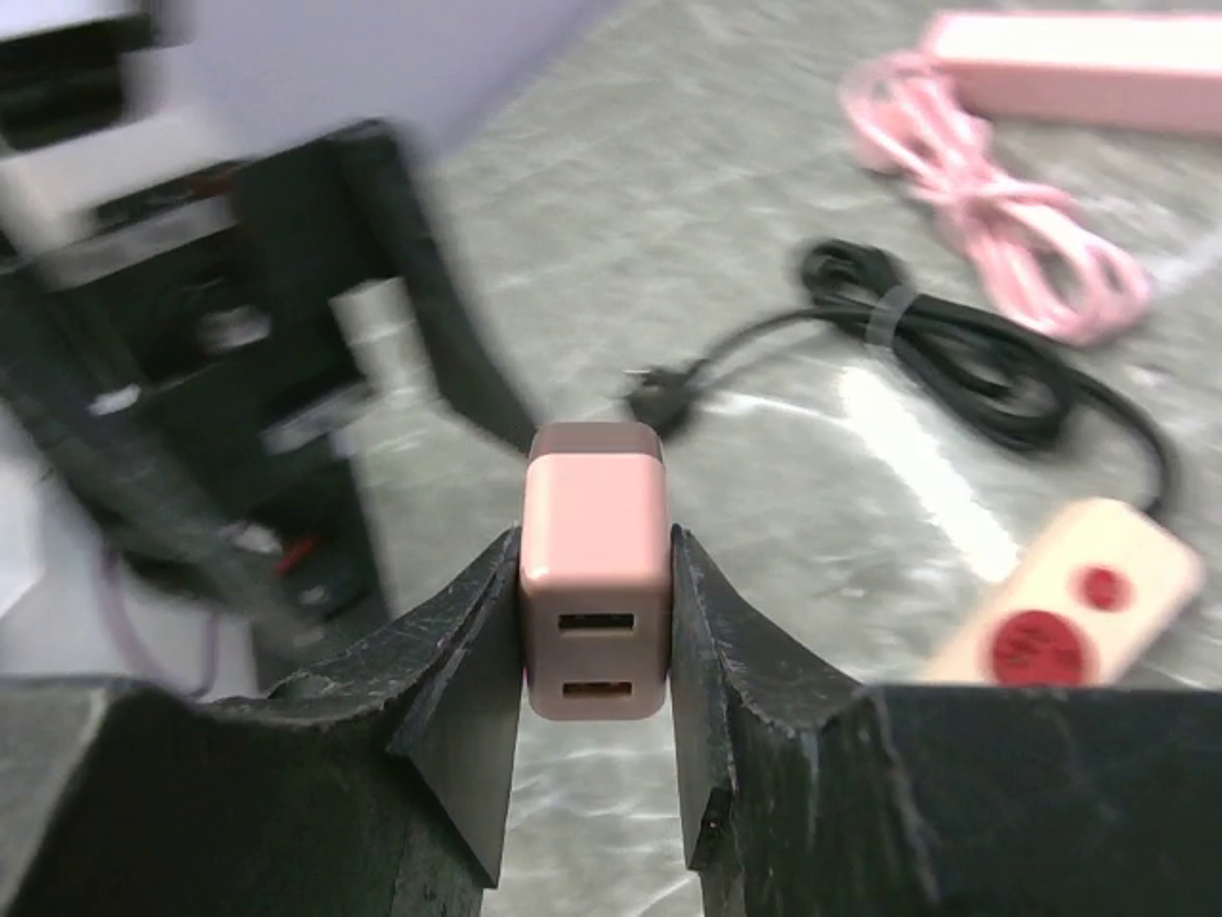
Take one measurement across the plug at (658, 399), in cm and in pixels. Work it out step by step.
True size ≈ 3.7 cm
Edges: (632, 388), (690, 413)
Apparent size = √((690 - 632)² + (413 - 388)²) = 63 px
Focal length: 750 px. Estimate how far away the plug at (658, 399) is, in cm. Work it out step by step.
Distance = focal length × true size / apparent size = 750 × 3.7 / 63 = 44.0 cm
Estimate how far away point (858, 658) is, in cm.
34.2
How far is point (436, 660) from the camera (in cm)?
8.5
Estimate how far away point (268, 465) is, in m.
0.252
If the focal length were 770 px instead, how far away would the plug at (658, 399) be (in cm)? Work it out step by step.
Distance = focal length × true size / apparent size = 770 × 3.7 / 63 = 45.2 cm
